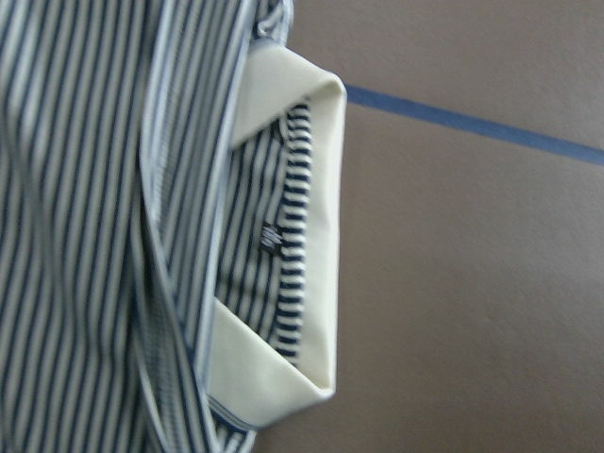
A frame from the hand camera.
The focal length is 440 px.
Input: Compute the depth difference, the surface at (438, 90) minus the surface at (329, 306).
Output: Looks like 3.8 centimetres.
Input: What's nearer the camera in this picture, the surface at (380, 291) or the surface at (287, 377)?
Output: The surface at (287, 377) sits closer.
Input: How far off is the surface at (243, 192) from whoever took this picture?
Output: It's roughly 22.3 centimetres from the lens.
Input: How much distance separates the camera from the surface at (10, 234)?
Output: I'd say 19.6 centimetres.
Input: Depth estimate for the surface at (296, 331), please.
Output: The surface at (296, 331) sits about 21.9 centimetres away.
